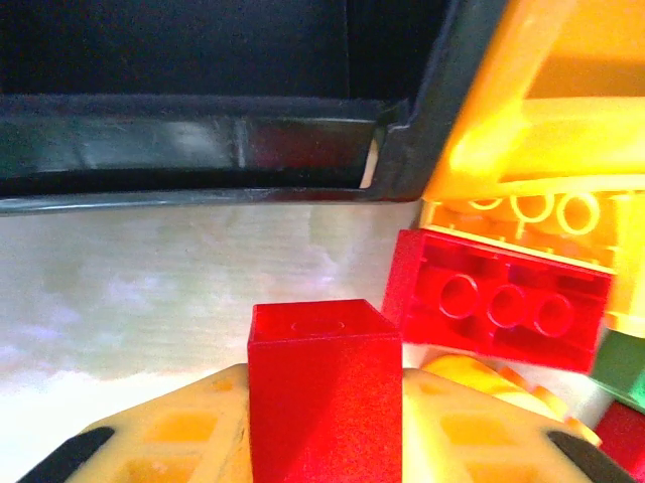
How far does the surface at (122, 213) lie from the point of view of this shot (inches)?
4.6 inches

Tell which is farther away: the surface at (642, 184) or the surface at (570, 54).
The surface at (570, 54)

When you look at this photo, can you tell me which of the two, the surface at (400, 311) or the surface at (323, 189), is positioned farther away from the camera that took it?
The surface at (400, 311)

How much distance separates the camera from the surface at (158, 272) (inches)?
4.7 inches

